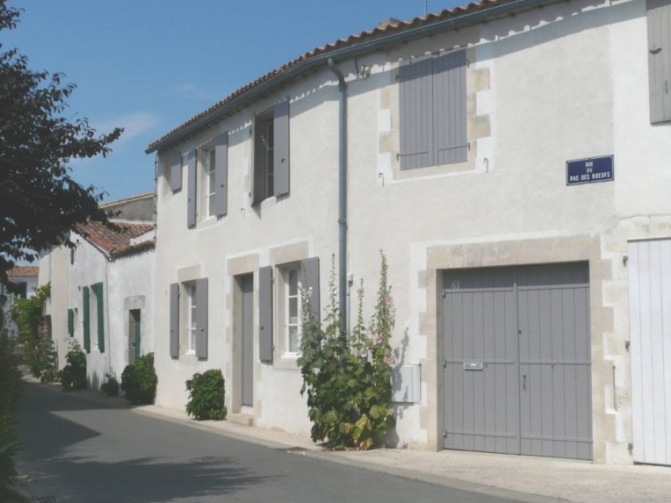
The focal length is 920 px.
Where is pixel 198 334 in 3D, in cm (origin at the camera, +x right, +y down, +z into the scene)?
(-244, 146, 1632)

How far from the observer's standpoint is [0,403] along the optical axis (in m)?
8.21

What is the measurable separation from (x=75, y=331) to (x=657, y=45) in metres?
21.0

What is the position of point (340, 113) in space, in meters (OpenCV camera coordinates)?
(0.06, -1.80, 12.02)

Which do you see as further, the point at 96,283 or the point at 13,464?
the point at 96,283

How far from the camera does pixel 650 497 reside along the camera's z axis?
747 centimetres

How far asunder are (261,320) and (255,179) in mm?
2273

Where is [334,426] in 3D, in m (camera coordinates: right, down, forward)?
(-0.02, 2.09, 11.01)

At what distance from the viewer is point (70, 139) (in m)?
10.8

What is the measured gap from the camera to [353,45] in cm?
1172

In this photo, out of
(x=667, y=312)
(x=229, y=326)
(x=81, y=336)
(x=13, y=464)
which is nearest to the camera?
(x=13, y=464)

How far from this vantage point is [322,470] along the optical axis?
923cm

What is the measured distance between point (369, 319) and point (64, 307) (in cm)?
1914

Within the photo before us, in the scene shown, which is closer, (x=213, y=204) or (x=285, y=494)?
(x=285, y=494)

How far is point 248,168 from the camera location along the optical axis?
14597 millimetres

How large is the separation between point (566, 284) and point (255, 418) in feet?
19.7

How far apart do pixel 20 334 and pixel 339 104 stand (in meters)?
22.4

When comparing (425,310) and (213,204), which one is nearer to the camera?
(425,310)

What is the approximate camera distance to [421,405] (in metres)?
10.7

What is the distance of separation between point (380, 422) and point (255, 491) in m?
3.08

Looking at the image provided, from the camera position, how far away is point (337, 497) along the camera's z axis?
770 cm

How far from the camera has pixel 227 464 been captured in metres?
9.81

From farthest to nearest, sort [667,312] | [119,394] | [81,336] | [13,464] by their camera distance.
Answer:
[81,336] > [119,394] > [667,312] > [13,464]
